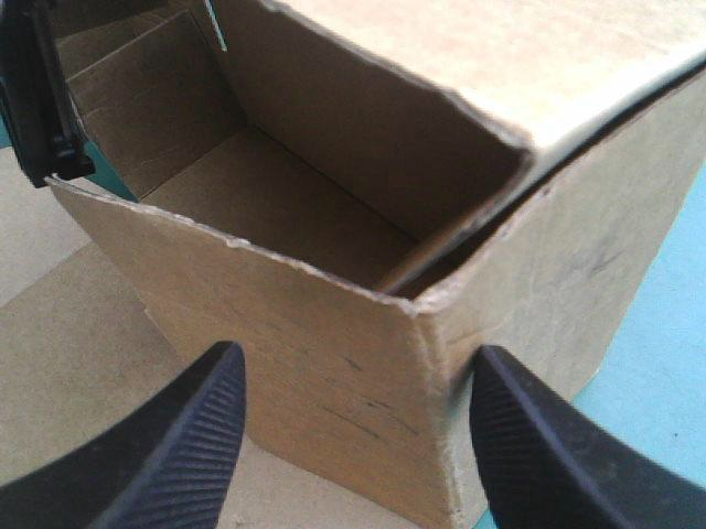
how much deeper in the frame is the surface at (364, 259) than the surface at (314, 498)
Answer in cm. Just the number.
5.0
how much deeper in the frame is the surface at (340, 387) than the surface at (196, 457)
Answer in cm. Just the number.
5.4
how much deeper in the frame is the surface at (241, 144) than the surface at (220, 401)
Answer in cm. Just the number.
27.3
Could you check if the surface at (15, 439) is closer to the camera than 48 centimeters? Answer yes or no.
Yes
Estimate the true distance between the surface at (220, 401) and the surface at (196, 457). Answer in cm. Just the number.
1.3
